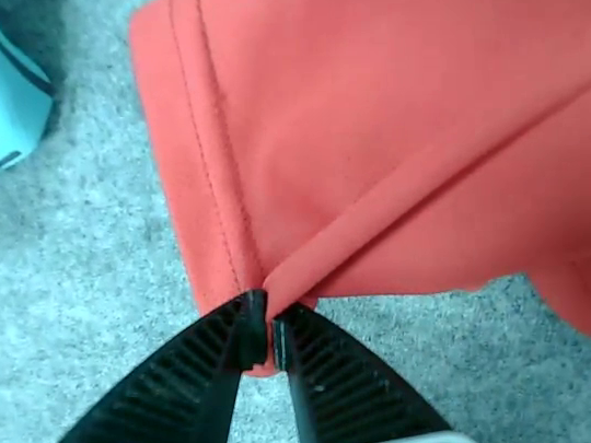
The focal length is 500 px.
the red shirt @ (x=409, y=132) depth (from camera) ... 123mm.
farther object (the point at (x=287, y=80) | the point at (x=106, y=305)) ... The point at (x=106, y=305).
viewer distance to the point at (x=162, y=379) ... 95mm.
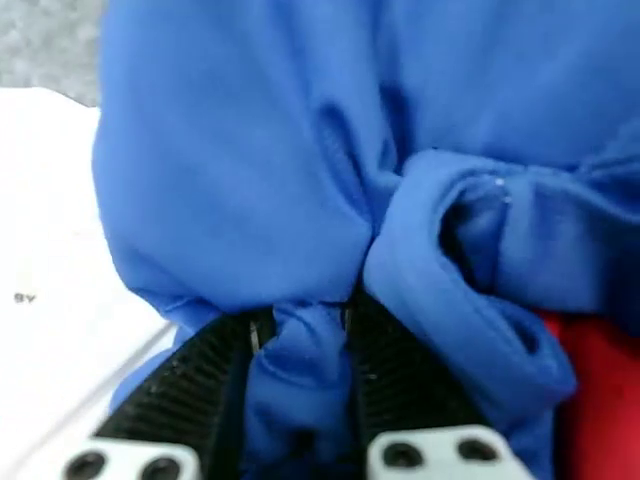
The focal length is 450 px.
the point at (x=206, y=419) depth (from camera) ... 85mm.
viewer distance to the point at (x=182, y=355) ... 99mm.
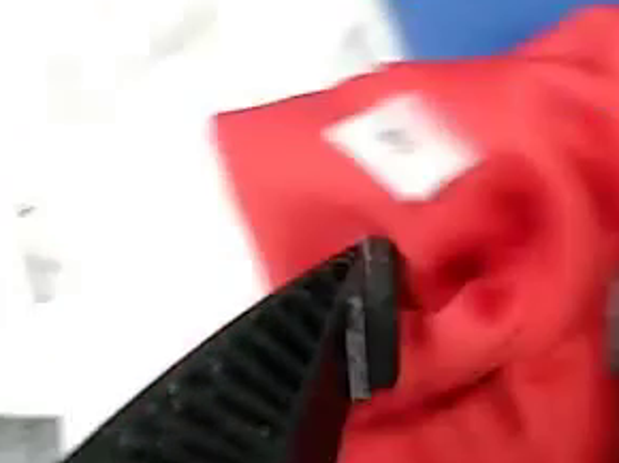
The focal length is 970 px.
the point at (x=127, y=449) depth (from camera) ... 98mm.
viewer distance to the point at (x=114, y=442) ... 99mm.
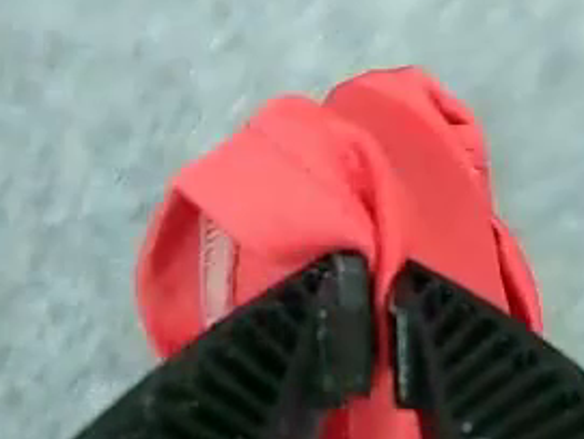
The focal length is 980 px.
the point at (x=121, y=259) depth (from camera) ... 283mm.
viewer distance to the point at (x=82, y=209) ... 282mm.
